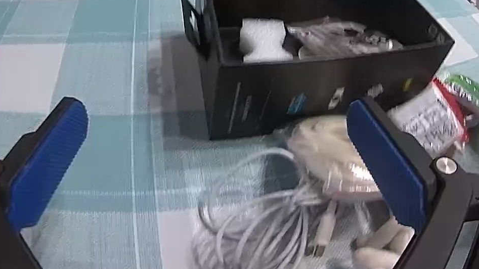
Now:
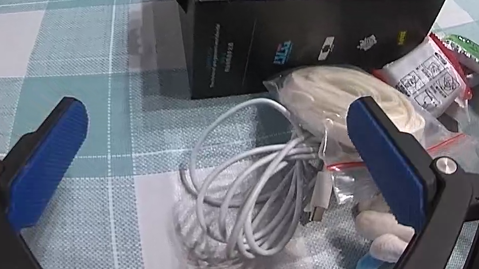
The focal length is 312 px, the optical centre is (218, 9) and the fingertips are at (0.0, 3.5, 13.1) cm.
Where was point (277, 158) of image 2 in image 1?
[287, 203]
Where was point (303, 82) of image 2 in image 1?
[310, 134]
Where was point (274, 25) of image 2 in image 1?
[290, 81]
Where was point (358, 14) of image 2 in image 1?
[368, 66]
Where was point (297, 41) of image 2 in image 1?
[310, 93]
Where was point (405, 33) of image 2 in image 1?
[411, 80]
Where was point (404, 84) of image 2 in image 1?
[406, 128]
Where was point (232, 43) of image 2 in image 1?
[250, 96]
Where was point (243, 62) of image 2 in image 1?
[258, 113]
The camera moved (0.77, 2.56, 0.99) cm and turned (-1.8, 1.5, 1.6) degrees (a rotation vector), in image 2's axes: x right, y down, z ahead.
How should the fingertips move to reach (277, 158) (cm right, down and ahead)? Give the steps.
Match in image 1: (287, 203)
Lens distortion: too large to triangulate
Depth by eye ~ 11.3 cm
Right of the camera ~ 2.4 cm
Down from the camera ~ 6.0 cm
From the fingertips = (right, down, depth) - fingertips = (2.4, 6.0, 11.3) - (0.0, 3.5, 13.1) = (2.4, 2.5, -1.8) cm
If I closed now, would that point be between the fingertips? no
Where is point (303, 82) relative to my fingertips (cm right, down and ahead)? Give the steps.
Match in image 1: (310, 134)
Lens distortion: too large to triangulate
Depth by eye ~ 14.7 cm
Right of the camera ~ 4.2 cm
Down from the camera ~ 3.6 cm
From the fingertips = (right, down, depth) - fingertips = (4.2, 3.6, 14.7) - (0.0, 3.5, 13.1) = (4.2, 0.1, 1.6) cm
If I closed now, would that point be between the fingertips? maybe
